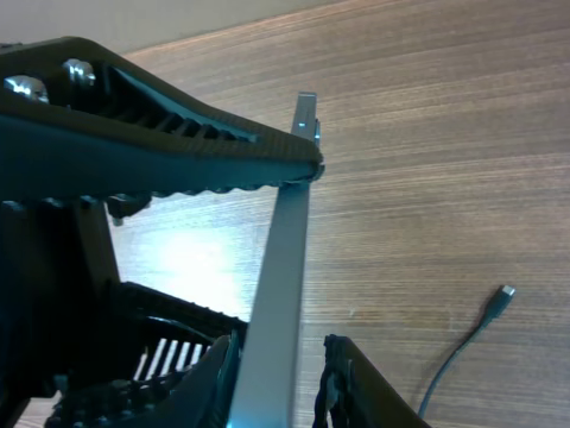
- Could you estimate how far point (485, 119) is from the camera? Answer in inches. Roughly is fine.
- 15 in
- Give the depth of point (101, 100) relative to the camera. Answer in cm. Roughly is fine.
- 11 cm
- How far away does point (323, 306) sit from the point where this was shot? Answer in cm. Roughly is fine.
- 38 cm
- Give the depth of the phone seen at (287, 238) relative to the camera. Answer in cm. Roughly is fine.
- 9 cm
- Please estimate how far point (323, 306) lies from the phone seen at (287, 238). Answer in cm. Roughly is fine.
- 30 cm
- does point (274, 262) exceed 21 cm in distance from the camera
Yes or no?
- no
